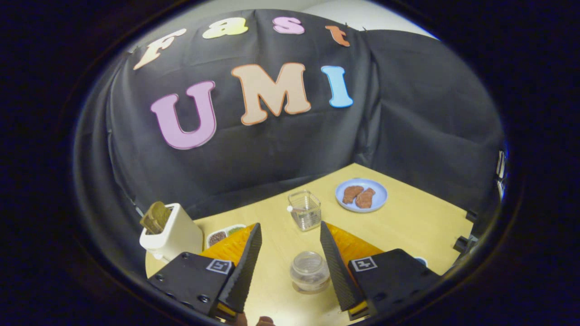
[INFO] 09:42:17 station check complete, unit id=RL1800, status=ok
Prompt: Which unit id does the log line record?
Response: RL1800

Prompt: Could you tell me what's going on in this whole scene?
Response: Two gripper jaws reach over a light-coloured table that holds a few kitchen things, including clear containers and a round dish with brown pieces of food. A dark cloth hangs behind the table, with big colourful letters across it. The view is a round, fisheye one with black edges.

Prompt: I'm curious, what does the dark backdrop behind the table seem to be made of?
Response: Black fabric

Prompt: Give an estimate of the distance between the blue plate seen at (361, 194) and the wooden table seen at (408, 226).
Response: Approximately 22.9 cm.

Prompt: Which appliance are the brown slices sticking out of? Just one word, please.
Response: Toaster

